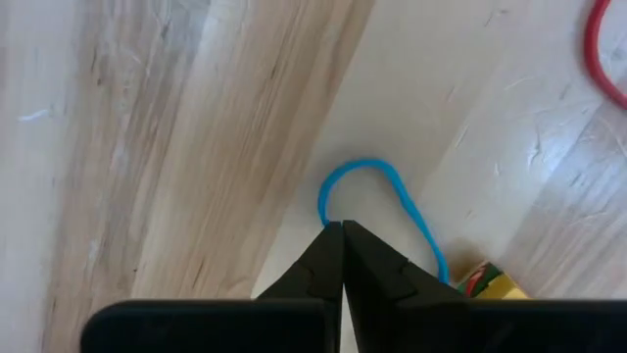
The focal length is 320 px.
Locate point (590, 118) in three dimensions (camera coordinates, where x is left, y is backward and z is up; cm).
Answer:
(-9.7, -11.1, 2.2)

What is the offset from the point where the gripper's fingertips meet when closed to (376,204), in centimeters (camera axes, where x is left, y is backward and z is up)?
(-1.2, -0.7, 1.0)

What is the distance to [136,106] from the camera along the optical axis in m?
0.097

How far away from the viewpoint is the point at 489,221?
0.404ft

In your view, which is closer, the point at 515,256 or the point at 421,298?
the point at 421,298

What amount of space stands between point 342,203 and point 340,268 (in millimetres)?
45

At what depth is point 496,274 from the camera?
0.424ft

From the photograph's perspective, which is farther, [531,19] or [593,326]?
[531,19]

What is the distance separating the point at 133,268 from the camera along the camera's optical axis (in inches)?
4.61

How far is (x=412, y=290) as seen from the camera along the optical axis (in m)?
0.061

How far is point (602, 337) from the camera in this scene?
0.119 ft

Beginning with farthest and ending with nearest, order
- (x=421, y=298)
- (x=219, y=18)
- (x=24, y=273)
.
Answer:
(x=24, y=273), (x=219, y=18), (x=421, y=298)

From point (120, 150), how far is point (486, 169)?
12.6 cm

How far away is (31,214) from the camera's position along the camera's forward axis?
106 millimetres

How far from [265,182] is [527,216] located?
0.102 metres

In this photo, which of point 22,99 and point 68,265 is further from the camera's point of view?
point 68,265

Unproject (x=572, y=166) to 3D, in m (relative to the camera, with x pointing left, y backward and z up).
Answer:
(-0.096, -0.118, 0.005)

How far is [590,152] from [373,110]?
3.33 inches

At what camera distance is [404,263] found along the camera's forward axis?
0.241 ft

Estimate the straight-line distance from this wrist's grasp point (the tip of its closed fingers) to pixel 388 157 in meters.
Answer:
0.031

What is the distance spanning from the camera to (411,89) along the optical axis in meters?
0.102

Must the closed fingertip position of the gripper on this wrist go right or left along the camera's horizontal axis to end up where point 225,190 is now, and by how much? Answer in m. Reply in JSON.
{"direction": "left", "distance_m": 0.041}

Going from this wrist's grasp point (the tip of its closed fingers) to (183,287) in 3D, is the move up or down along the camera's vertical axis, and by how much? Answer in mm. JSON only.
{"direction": "down", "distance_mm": 23}

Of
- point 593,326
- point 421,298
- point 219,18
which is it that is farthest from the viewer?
point 219,18

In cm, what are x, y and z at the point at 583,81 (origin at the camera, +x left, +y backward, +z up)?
(-9.1, -10.6, 3.3)

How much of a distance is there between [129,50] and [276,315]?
9.2 centimetres

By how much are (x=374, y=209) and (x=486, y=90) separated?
0.180 feet
